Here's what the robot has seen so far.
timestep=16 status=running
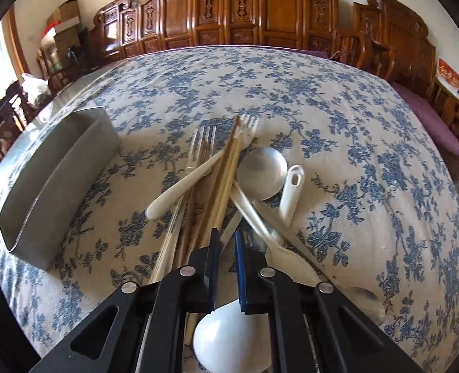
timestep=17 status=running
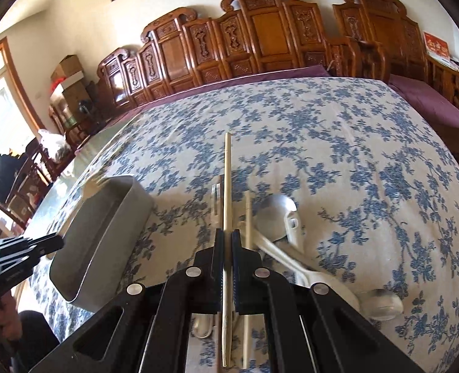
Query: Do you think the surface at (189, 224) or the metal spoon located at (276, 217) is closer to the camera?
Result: Going with the metal spoon located at (276, 217).
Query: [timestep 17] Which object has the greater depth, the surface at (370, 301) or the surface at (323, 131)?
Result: The surface at (323, 131) lies farther out.
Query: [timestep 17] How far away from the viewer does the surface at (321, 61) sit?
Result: It's about 0.873 metres away.
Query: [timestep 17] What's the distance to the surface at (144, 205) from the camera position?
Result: About 0.257 metres from the camera.
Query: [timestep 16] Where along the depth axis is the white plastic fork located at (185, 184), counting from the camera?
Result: Roughly 0.151 metres.
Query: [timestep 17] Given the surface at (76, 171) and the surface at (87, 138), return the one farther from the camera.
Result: The surface at (87, 138), by depth.
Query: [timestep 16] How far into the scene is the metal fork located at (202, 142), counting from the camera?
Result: I'd say 0.205 metres.
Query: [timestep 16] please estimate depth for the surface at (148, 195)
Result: Roughly 0.167 metres.
